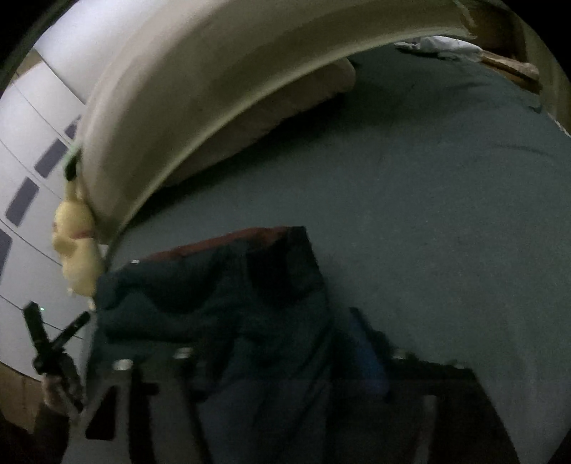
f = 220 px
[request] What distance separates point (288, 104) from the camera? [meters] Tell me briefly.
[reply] Looks like 0.285m.
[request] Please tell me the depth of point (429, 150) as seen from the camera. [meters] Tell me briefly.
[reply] Estimated at 0.176m.
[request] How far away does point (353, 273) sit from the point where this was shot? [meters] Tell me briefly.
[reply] Point (353, 273) sits about 0.162m away.
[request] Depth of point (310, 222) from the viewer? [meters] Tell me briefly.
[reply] Estimated at 0.206m.
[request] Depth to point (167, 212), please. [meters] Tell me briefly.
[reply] I'd say 0.388m.
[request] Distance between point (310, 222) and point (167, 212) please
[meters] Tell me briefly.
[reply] Estimated: 0.323m.
